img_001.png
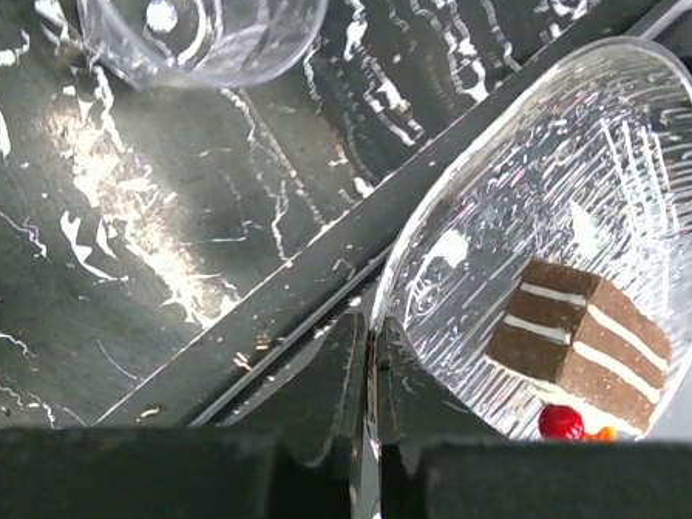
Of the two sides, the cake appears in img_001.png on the right.
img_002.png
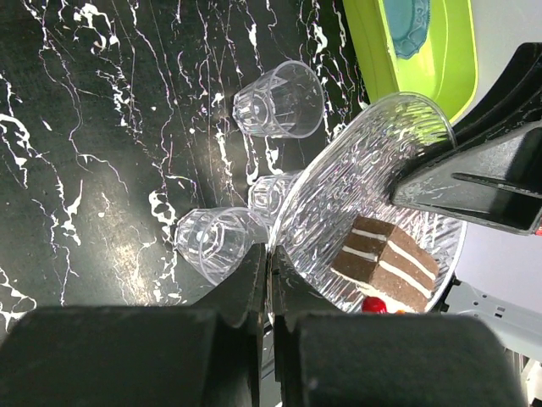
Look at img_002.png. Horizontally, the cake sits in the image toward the right.
